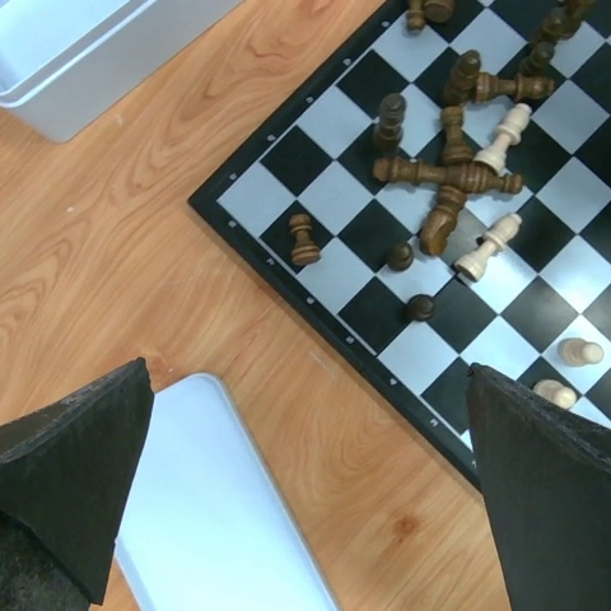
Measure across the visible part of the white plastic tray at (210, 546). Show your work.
Actual size ≈ 10.4 cm
Edge pixels: (121, 567), (275, 487)
Apparent size = √((275 − 121)² + (567 − 487)²) = 174 px
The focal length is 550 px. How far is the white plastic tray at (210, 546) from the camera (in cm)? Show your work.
Depth = focal length × actual size ÷ apparent size = 550 × 10.4 ÷ 174 = 32.9 cm
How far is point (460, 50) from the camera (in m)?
0.32
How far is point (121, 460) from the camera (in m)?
0.12
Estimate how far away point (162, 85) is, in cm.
34.5
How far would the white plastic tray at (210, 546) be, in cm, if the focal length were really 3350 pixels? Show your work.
Depth = focal length × actual size ÷ apparent size = 3350 × 10.4 ÷ 174 = 200.2 cm
